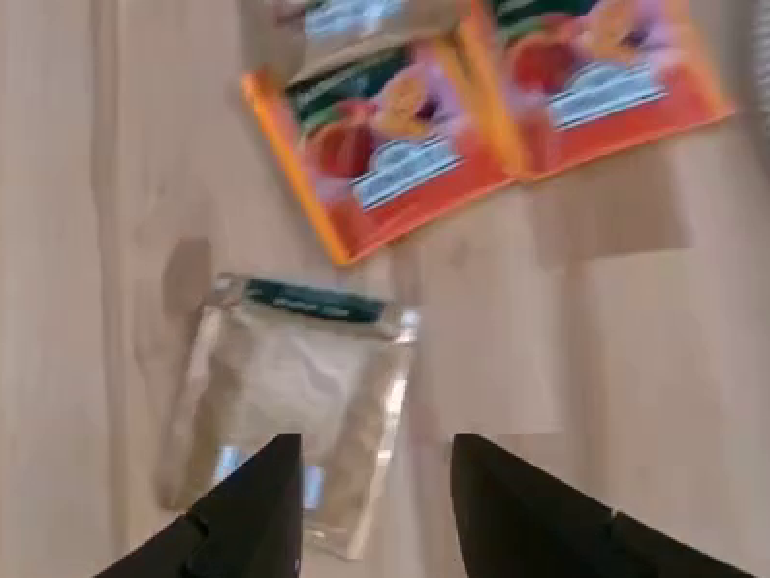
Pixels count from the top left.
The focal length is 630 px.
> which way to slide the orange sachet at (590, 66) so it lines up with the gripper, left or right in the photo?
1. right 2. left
2.
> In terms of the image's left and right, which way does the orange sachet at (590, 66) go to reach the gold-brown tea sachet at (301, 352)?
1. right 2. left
2.
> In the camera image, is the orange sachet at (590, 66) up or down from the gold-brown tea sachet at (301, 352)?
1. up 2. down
1.
